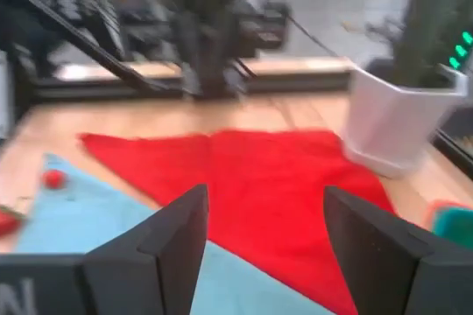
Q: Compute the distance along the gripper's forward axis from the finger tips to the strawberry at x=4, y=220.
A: Estimated 6.8 in.
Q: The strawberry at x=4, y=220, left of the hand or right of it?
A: Left, that's it.
